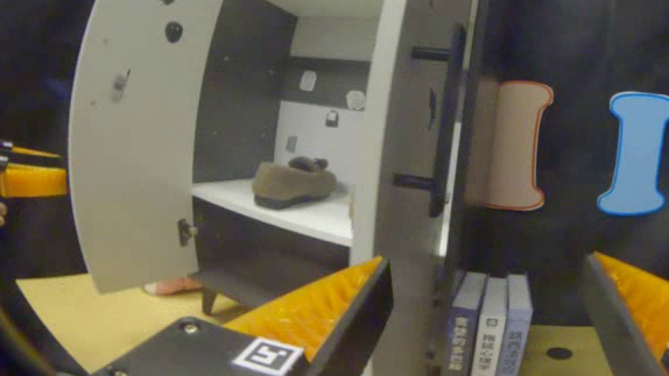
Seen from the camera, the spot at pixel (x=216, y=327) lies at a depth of 10.1 cm.
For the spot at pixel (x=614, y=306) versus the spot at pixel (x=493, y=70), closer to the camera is the spot at pixel (x=614, y=306).
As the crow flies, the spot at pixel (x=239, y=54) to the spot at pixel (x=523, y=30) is 63.9 cm.
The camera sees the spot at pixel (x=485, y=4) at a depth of 40.0 cm.
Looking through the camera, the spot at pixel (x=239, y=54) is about 74.4 cm away.
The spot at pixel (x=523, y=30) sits 67.6 cm from the camera.
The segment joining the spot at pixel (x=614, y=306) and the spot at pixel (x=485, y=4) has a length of 45.8 cm.
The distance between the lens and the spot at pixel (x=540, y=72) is 68.1 cm.
